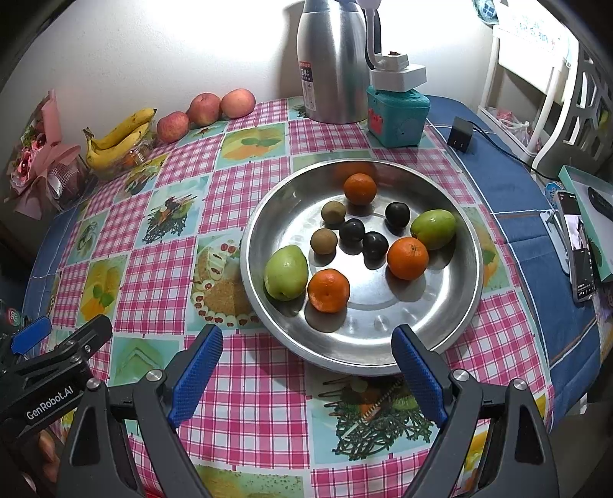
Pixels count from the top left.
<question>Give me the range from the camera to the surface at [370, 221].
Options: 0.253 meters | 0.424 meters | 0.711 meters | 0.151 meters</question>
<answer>0.253 meters</answer>
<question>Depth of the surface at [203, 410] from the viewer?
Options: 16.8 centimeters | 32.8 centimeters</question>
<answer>16.8 centimeters</answer>
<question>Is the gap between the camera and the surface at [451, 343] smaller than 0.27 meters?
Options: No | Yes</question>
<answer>Yes</answer>
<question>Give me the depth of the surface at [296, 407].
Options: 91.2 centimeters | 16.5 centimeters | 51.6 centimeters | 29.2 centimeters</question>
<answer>16.5 centimeters</answer>
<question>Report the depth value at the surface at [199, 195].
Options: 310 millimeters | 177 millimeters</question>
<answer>310 millimeters</answer>
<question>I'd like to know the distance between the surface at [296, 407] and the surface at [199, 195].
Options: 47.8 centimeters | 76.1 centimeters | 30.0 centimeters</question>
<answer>30.0 centimeters</answer>
